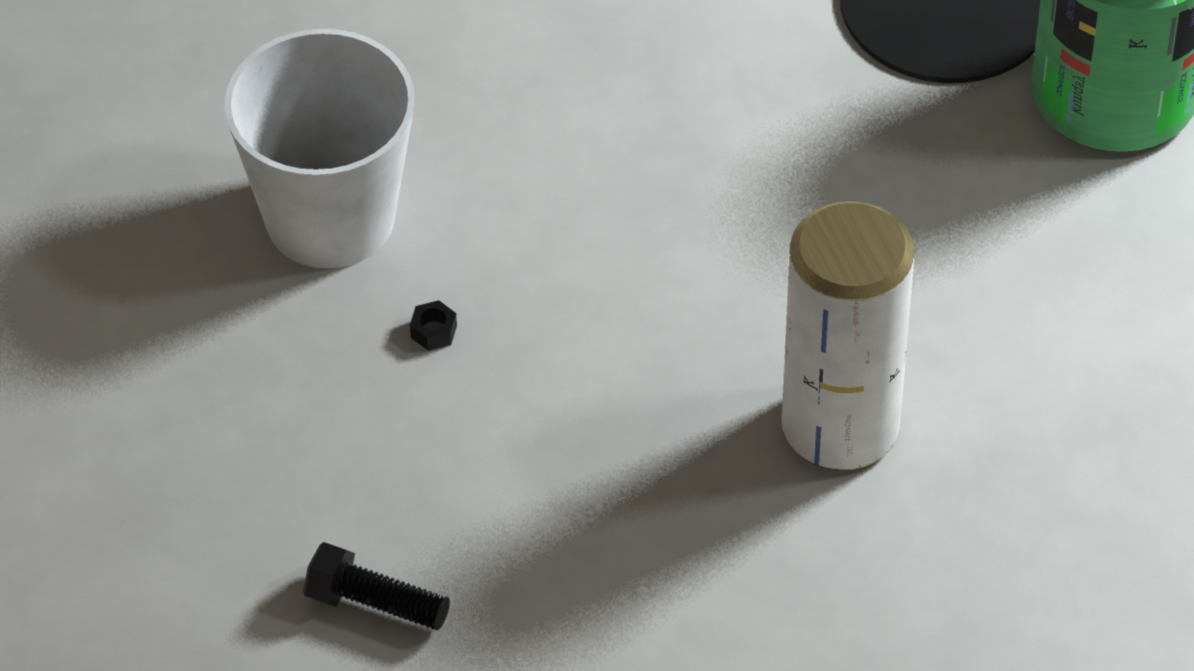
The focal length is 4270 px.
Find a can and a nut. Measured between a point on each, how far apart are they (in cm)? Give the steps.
Can: pixel (846, 335), depth ≈ 182.4 cm
Nut: pixel (433, 315), depth ≈ 195.7 cm
Offset in the image plane ≈ 18.2 cm
Depth offset = 195.7 - 182.4 = 13.3 cm
Total distance = √(offset in the image plane² + depth offset²) = √(18.2² + 13.3²) = 22.5 cm
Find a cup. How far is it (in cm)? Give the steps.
Pixel: (320, 126)
Edges: (292, 259), (332, 29)
Size in the image = √((332 - 292)² + (259 - 29)²) = 233 px
Actual size ≈ 10.9 cm
Distance from the camera = focal length · actual size / size in the image = 4270 · 10.9 / 233 = 199.8 cm
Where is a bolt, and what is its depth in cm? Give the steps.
Pixel: (370, 588)
Edges: (308, 567), (447, 613)
Size in the image = √((447 - 308)² + (613 - 567)²) = 146 px
Actual size ≈ 6.4 cm
Distance from the camera = focal length · actual size / size in the image = 4270 · 6.4 / 146 = 187.2 cm
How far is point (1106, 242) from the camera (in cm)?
198.5
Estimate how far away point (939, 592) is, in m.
1.870
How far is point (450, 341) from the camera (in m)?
1.950
